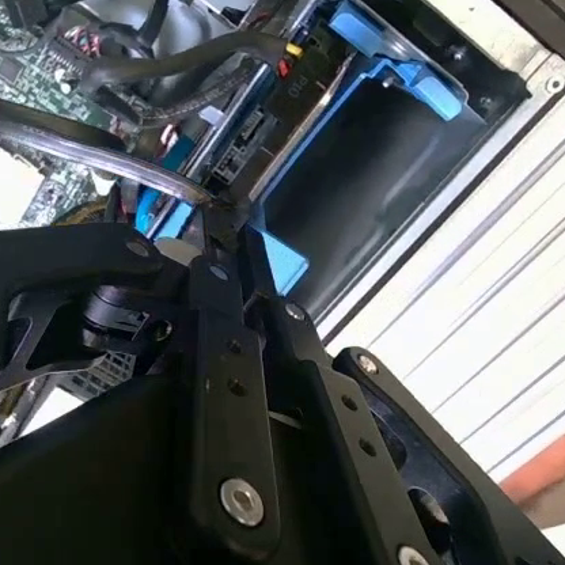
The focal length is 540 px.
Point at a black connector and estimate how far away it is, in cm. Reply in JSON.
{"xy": [27, 11], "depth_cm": 26.4}
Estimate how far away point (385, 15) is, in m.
0.162
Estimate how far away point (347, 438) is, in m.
0.080
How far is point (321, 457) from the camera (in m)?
0.081
